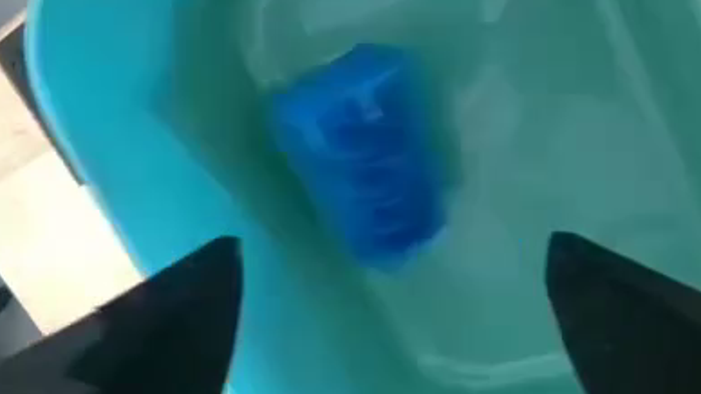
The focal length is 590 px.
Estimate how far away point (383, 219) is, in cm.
19.5
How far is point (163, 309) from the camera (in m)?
0.074
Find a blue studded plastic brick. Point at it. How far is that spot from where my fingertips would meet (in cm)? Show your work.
Where the fingertips would meet: at (404, 267), depth ≈ 11.0 cm
Blue studded plastic brick: at (364, 158), depth ≈ 18.8 cm
Ahead = object depth − fingertip depth = 18.8 − 11.0 = 7.8 cm
Right of the fingertips ≈ -0.6 cm
Down from the fingertips ≈ -2.1 cm
Total distance = √(ahead² + right² + down²) = √(7.8² + (-0.6)² + (-2.1)²) = 8.1 cm
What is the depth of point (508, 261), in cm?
21.2
